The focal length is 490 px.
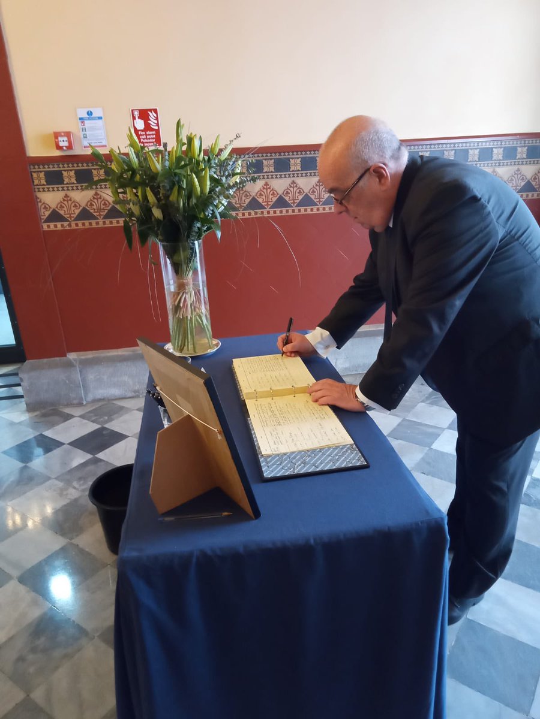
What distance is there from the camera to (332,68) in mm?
2805

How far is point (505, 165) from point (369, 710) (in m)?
3.15

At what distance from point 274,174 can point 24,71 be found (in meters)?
1.46

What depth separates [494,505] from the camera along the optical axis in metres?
1.45

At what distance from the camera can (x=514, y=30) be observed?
9.45 ft

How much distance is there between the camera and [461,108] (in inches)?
117

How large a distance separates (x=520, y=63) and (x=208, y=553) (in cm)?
340

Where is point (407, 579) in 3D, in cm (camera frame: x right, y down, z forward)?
(26, 43, 94)

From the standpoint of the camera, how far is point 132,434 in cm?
283

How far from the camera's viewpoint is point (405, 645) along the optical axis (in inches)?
38.6

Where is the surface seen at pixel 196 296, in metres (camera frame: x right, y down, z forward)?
(-0.25, -0.22, 1.66)

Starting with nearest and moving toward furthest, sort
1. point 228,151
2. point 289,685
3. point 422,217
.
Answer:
point 289,685, point 422,217, point 228,151

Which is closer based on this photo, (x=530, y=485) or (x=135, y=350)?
(x=530, y=485)

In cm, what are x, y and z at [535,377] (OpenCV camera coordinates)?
(69, 5, 126)

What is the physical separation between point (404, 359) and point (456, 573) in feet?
2.79

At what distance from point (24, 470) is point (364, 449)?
206 cm

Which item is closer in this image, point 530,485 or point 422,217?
point 422,217

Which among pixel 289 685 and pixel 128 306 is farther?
pixel 128 306

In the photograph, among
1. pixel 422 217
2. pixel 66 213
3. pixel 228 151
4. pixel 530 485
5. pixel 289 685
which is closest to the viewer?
pixel 289 685

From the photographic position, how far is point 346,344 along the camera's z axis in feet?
11.3

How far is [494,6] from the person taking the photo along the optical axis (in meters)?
2.82

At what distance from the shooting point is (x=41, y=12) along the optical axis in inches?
99.2

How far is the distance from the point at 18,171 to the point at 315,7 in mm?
1901
